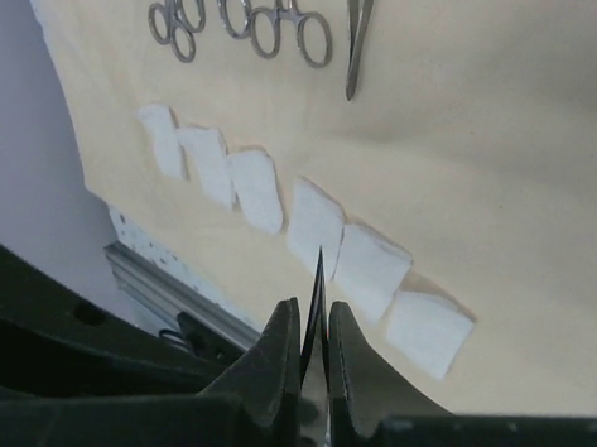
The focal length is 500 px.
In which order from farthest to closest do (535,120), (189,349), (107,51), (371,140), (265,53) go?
(189,349) → (107,51) → (265,53) → (371,140) → (535,120)

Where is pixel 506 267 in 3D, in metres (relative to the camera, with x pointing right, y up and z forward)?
(0.105, -0.022, 0.243)

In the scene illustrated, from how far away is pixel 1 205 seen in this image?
62.1 cm

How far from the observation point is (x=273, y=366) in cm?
9.2

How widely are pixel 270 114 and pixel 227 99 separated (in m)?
0.044

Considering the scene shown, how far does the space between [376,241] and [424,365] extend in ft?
0.298

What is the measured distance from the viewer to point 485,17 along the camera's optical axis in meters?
0.201

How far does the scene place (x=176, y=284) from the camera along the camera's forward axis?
1.995 feet

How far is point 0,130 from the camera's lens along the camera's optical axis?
0.595 m

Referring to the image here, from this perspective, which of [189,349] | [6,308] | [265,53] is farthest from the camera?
[189,349]

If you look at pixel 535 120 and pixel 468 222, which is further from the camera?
pixel 468 222

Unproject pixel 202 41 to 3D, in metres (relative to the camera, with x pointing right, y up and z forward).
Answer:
(-0.065, 0.124, 0.347)

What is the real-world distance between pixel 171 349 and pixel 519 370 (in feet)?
0.656

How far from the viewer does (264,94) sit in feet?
1.061

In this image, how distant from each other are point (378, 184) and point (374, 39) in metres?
0.078

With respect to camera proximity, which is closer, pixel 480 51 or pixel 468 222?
pixel 480 51

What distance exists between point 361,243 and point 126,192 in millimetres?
352

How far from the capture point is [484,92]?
0.215 meters

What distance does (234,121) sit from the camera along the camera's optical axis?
361 millimetres

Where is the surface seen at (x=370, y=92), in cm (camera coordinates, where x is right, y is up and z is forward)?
(3.8, 6.8, 26.0)

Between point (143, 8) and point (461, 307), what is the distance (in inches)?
12.29

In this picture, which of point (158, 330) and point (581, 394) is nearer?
point (581, 394)

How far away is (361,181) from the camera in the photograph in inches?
11.53
